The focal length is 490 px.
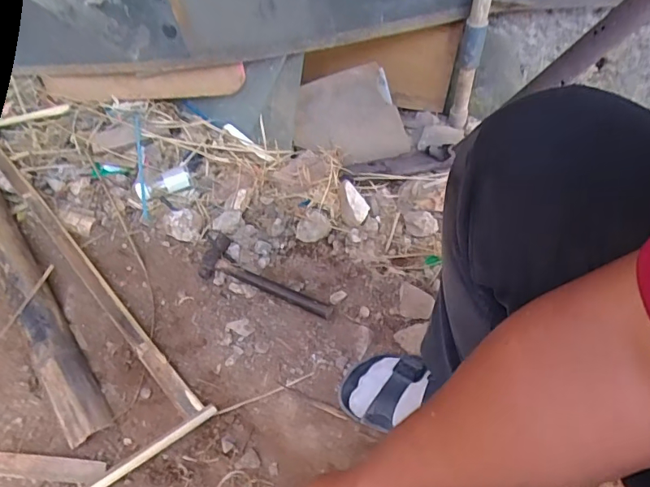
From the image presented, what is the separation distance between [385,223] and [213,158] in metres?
0.34

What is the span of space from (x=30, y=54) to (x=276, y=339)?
77.6 cm

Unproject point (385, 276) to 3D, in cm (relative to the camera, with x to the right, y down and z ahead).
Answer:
(9.9, 5.4, 80.0)

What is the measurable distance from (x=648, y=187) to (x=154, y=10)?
2.548ft

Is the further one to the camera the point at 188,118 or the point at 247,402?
the point at 188,118

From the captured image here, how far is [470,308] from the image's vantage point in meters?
0.39

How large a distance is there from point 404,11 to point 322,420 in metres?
0.63

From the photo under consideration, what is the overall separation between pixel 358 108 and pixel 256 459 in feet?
1.93

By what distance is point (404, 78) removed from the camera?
2.897 ft

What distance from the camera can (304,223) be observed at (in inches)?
32.06

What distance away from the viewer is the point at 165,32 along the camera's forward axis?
2.720 feet

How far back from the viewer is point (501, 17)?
0.77 metres

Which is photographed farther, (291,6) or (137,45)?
(137,45)

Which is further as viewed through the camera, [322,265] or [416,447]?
[322,265]

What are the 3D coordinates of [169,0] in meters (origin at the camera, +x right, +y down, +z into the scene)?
(-0.252, -0.394, 0.792)

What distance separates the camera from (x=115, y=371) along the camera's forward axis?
709 mm

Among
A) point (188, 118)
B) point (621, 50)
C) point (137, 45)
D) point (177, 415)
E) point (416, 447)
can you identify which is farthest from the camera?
point (188, 118)

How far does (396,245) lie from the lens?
0.82m

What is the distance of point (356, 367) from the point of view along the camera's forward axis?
680mm

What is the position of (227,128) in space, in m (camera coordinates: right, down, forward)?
(-0.186, -0.218, 0.927)

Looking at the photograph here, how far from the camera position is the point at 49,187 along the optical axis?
0.90 metres

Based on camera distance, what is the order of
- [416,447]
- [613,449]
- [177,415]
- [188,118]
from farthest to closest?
[188,118]
[177,415]
[416,447]
[613,449]

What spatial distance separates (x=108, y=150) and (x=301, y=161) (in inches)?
14.17
